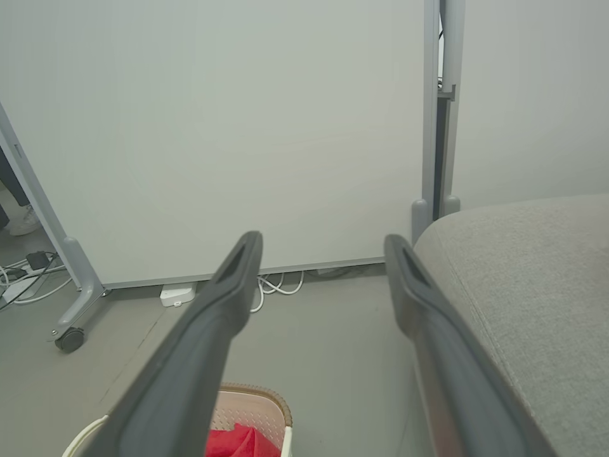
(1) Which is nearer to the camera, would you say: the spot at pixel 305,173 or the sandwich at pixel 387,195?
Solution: Not in frame
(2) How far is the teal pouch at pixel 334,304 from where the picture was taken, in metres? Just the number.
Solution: Can't see any teal pouch
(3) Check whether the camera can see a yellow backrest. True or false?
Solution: False
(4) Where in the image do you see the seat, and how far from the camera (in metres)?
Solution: 543,286, 0.280 meters
